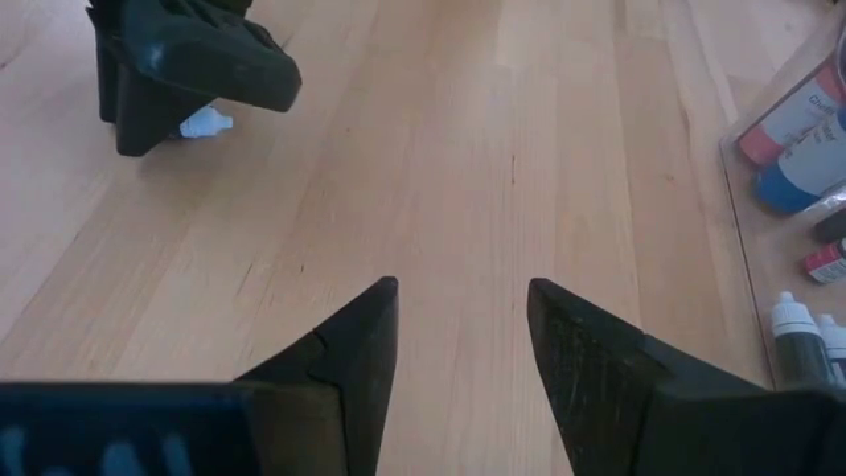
[request] If the white cap located at <791, 317> were reflected across the gripper in the camera view, which side of the gripper would it end up on, right or left?
[reply] Left.
[request] If the bottle located at <800, 345> were moved across to the opposite side of the gripper, which way would it go in the image, right or left?
[reply] Left.
